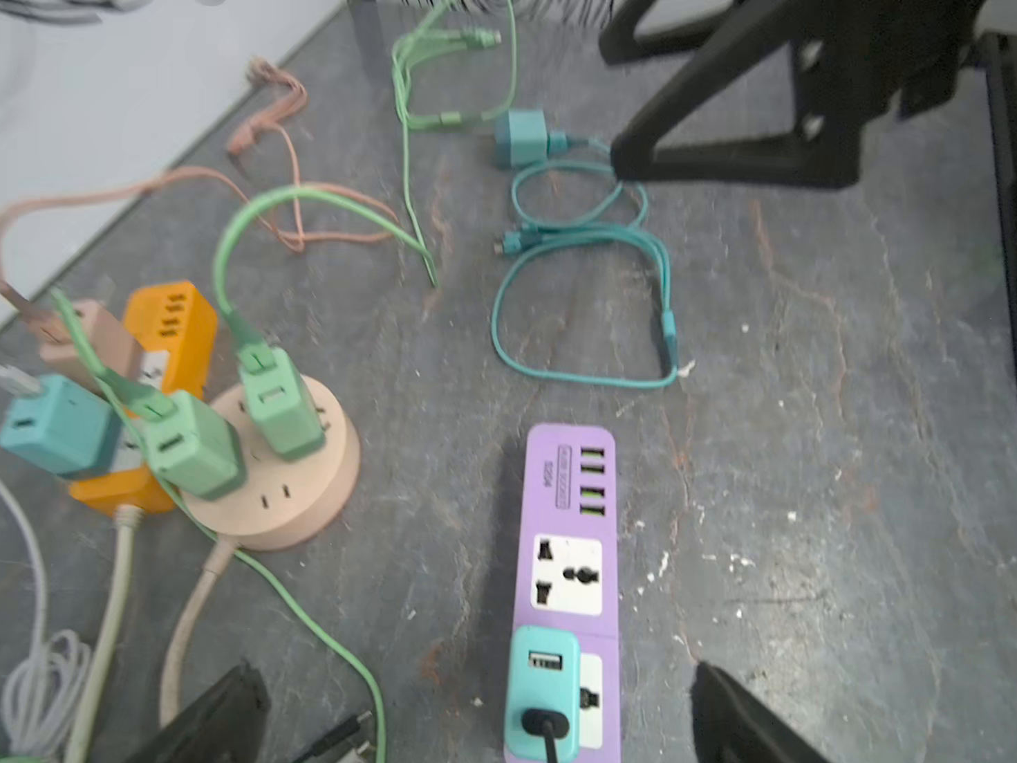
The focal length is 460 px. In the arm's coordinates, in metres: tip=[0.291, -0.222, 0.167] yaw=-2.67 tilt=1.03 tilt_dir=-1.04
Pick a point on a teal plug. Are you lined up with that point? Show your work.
Teal plug: pixel (540, 694)
Where the gripper would land if lowered straight down: (505, 715)
Gap right in the picture ≈ 0.015 m
Gap up in the picture ≈ 0.003 m
Picture right, in the arm's axes = (cos(yaw), sin(yaw)) = (cos(-2.67), sin(-2.67)) = (-0.891, -0.454)
Picture up, in the arm's axes = (-sin(yaw), cos(yaw)) = (0.454, -0.891)
Move = gap right · picture right + gap up · picture up = 0.015 · (-0.891, -0.454) + 0.003 · (0.454, -0.891) = (-0.012, -0.009) m
New position = tip + move = (0.291, -0.222) + (-0.012, -0.009) = (0.279, -0.231) m
Distance to move = √((-0.012)² + (-0.009)²) = 0.015 m
Lined up (within 0.02 m)? 0.015 < 0.02, so yes
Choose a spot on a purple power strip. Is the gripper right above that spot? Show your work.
Purple power strip: pixel (570, 575)
Where the gripper would land if lowered straight down: (505, 715)
Gap right in the picture ≈ 0.035 m
Gap up in the picture ≈ 0.054 m
Picture right, in the arm's axes = (cos(yaw), sin(yaw)) = (cos(-2.67), sin(-2.67)) = (-0.891, -0.454)
Picture up, in the arm's axes = (-sin(yaw), cos(yaw)) = (0.454, -0.891)
Move = gap right · picture right + gap up · picture up = 0.035 · (-0.891, -0.454) + 0.054 · (0.454, -0.891) = (-0.007, -0.064) m
New position = tip + move = (0.291, -0.222) + (-0.007, -0.064) = (0.284, -0.286) m
Distance to move = √((-0.007)² + (-0.064)²) = 0.064 m
Lined up (within 0.02 m)? 0.064 ≥ 0.02, so no
